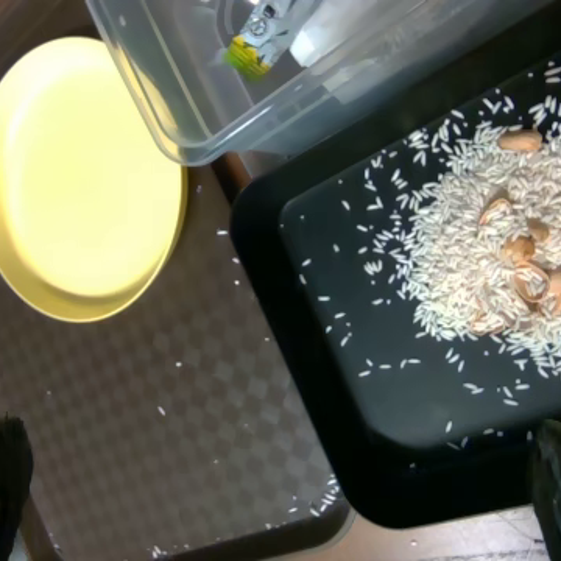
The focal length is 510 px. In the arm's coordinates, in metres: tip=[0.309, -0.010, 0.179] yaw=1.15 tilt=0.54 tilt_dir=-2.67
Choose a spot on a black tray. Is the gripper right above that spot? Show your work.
Black tray: at (418, 483)
Where the gripper would land: (424, 313)
Error right in the image ≈ 0.001 m
Error up in the image ≈ -0.092 m
Image right, in the arm's axes = (cos(yaw), sin(yaw)) = (cos(1.15), sin(1.15)) = (0.408, 0.913)
Image up, in the arm's axes = (-sin(yaw), cos(yaw)) = (-0.913, 0.408)
Move = error right * image right + error up * image up = 0.001 * (0.408, 0.913) + (-0.092) * (-0.913, 0.408) = (0.084, -0.037) m
New position = tip + move = (0.309, -0.010) + (0.084, -0.037) = (0.393, -0.047) m
Distance to move = sqrt(0.084^2 + (-0.037)^2) = 0.092 m
Lined up (within 0.02 m)? 0.092 >= 0.02, so no
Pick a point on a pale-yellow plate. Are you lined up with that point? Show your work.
Pale-yellow plate: at (78, 184)
Where the gripper would land: (424, 313)
Error right in the image ≈ -0.235 m
Error up in the image ≈ 0.074 m
Image right, in the arm's axes = (cos(yaw), sin(yaw)) = (cos(1.15), sin(1.15)) = (0.408, 0.913)
Image up, in the arm's axes = (-sin(yaw), cos(yaw)) = (-0.913, 0.408)
Move = error right * image right + error up * image up = -0.235 * (0.408, 0.913) + 0.074 * (-0.913, 0.408) = (-0.163, -0.184) m
New position = tip + move = (0.309, -0.010) + (-0.163, -0.184) = (0.146, -0.194) m
Distance to move = sqrt((-0.163)^2 + (-0.184)^2) = 0.246 m
Lined up (within 0.02 m)? 0.246 >= 0.02, so no
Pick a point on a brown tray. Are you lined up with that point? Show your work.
Brown tray: at (181, 482)
Where the gripper would land: (424, 313)
Error right in the image ≈ -0.157 m
Error up in the image ≈ -0.129 m
Image right, in the arm's axes = (cos(yaw), sin(yaw)) = (cos(1.15), sin(1.15)) = (0.408, 0.913)
Image up, in the arm's axes = (-sin(yaw), cos(yaw)) = (-0.913, 0.408)
Move = error right * image right + error up * image up = -0.157 * (0.408, 0.913) + (-0.129) * (-0.913, 0.408) = (0.054, -0.196) m
New position = tip + move = (0.309, -0.010) + (0.054, -0.196) = (0.363, -0.206) m
Distance to move = sqrt(0.054^2 + (-0.196)^2) = 0.203 m
Lined up (within 0.02 m)? 0.203 >= 0.02, so no
